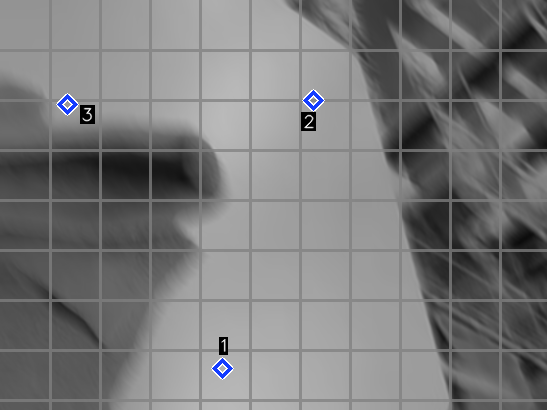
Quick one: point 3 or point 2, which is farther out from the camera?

point 2

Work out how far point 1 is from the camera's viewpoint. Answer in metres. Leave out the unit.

0.425

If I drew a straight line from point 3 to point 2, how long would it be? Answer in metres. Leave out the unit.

0.339

